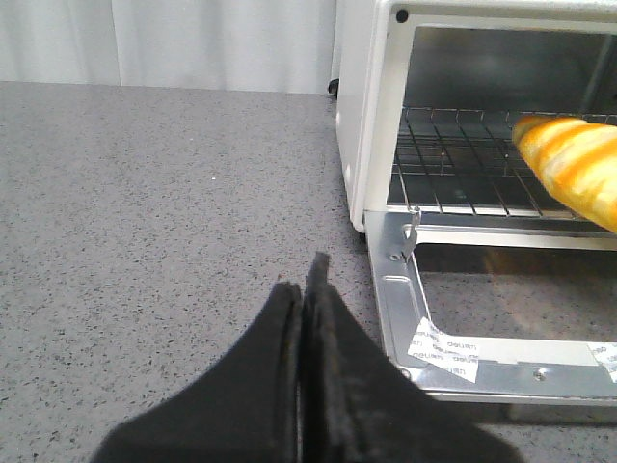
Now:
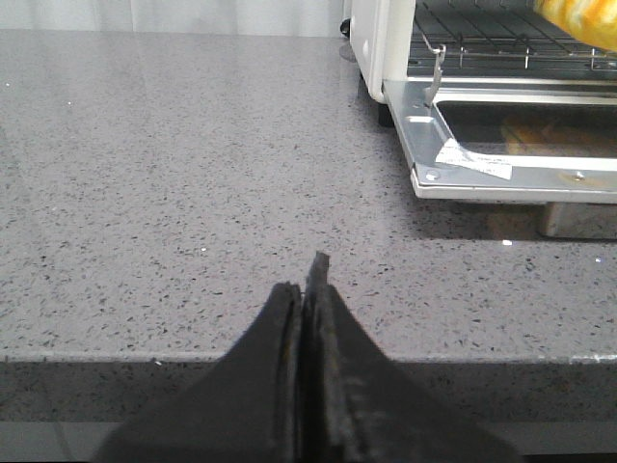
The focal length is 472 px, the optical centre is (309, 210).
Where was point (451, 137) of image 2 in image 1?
[424, 313]
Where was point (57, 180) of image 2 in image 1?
[45, 334]
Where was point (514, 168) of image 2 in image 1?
[480, 363]
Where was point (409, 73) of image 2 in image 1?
[389, 202]
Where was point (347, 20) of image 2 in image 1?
[335, 81]
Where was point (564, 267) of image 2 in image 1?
out of view
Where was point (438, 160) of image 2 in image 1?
[410, 353]
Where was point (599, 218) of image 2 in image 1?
[557, 410]
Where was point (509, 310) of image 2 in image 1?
out of view
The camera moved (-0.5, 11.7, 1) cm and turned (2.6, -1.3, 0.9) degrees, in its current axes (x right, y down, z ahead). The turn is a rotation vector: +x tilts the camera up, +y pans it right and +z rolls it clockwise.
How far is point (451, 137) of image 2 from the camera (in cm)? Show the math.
In image 1: (424, 313)
Lens distortion: small
Without the rotation = (424, 313) rotated by (-2.6, 1.3, -0.9) degrees = (439, 334)
Disparity in y = 334 - 137 = 197 px
Pixels from centre = 334 - 210 = 124 px
Depth = (focal length * move down - pixels from centre * move ahead) / disparity = (472 * 11.7 - 124 * 1) / 197 = (5522.4 - 124) / 197 = 5398.4 / 197 = 27.4 cm
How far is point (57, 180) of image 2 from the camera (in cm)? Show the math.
In image 1: (45, 334)
Lens distortion: small
Without the rotation = (45, 334) rotated by (-2.6, 1.3, -0.9) degrees = (58, 360)
Disparity in y = 360 - 180 = 180 px
Pixels from centre = 360 - 210 = 150 px
Depth = (focal length * move down - pixels from centre * move ahead) / disparity = (472 * 11.7 - 150 * 1) / 180 = (5522.4 - 150) / 180 = 5372.4 / 180 = 29.8 cm
